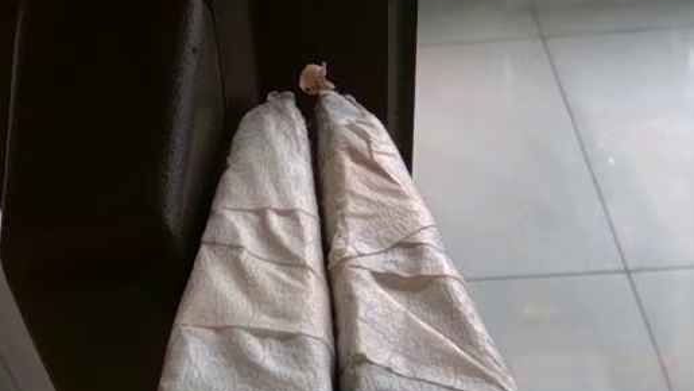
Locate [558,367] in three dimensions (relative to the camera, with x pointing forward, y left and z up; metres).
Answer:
(1.363, -0.308, -0.255)

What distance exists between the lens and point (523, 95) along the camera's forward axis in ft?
5.927

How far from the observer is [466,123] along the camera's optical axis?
175.0 cm

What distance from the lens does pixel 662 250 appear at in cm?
152.1

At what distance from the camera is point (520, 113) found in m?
1.765

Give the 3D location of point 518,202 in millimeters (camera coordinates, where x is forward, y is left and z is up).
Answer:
(1600, -294, -12)

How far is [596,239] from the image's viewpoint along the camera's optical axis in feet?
5.058

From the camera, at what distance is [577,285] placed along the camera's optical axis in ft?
4.837

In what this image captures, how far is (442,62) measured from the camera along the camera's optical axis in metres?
1.869

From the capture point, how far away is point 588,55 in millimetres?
1884

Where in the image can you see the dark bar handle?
(119, 150)

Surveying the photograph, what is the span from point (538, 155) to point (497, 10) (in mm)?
459
